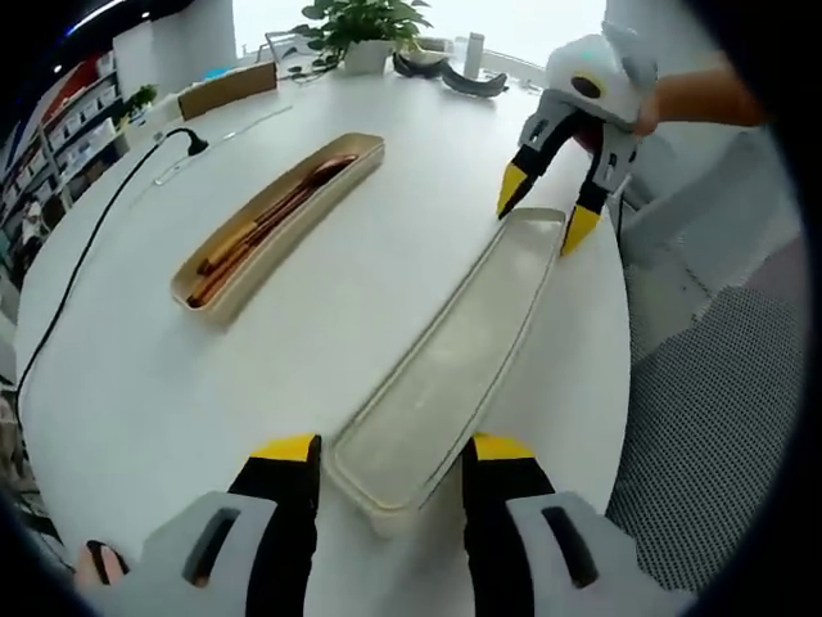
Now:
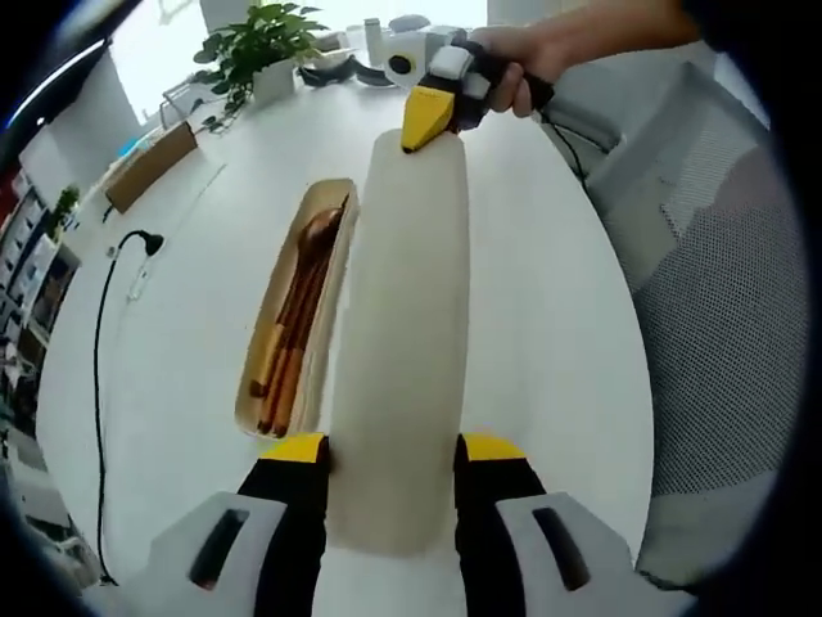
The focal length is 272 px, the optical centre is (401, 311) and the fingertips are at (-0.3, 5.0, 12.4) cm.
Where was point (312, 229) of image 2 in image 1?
[327, 163]
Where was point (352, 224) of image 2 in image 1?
[365, 172]
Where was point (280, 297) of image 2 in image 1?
[269, 204]
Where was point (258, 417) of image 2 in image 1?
[193, 290]
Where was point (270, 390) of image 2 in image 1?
[215, 271]
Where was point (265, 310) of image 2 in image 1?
[249, 208]
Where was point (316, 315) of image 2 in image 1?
[281, 224]
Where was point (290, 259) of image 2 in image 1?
[296, 179]
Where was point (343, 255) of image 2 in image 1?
[341, 192]
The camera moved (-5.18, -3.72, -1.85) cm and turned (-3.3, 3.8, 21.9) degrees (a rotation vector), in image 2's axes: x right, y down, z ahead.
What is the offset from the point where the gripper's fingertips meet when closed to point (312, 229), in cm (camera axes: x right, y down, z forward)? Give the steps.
In image 1: (327, 163)
Lens distortion: too large to triangulate
Depth by eye: about 22.2 cm
Right of the camera: about -7.8 cm
Down from the camera: about -7.2 cm
From the fingertips = (right, down, depth) - fingertips = (-7.8, -7.2, 22.2) - (-0.3, 5.0, 12.4) = (-7.5, -12.2, 9.8) cm
Between the fingers? no
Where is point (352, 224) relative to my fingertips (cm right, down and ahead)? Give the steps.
In image 1: (365, 172)
Lens distortion: too large to triangulate
Depth by eye: about 23.7 cm
Right of the camera: about -4.5 cm
Down from the camera: about -7.9 cm
From the fingertips = (right, down, depth) - fingertips = (-4.5, -7.9, 23.7) - (-0.3, 5.0, 12.4) = (-4.2, -12.9, 11.3) cm
Between the fingers? no
